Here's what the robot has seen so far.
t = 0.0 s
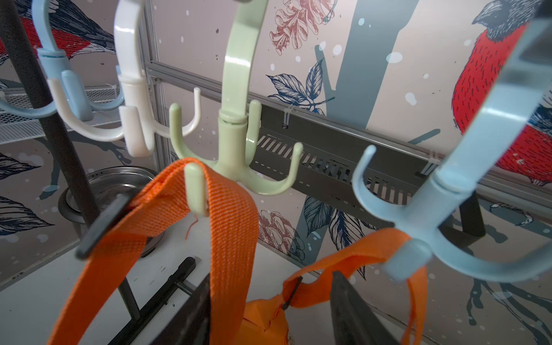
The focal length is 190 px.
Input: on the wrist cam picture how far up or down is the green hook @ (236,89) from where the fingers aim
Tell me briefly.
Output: Approximately 7.8 cm up.
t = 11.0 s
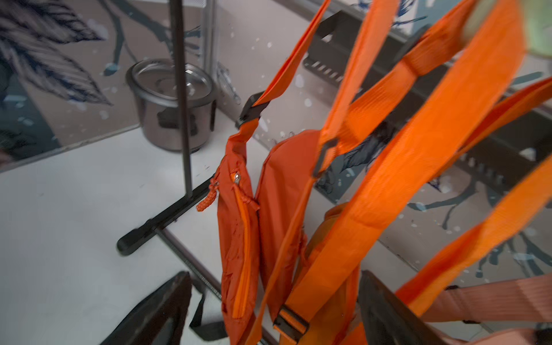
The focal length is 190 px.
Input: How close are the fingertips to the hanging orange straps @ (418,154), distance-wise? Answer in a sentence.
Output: Distance is 10.8 cm.
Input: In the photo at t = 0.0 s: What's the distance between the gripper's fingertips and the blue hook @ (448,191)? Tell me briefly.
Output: Around 8.7 cm to the blue hook @ (448,191).
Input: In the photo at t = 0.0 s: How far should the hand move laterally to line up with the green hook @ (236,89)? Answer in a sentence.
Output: It comes to 2.0 cm to the left.
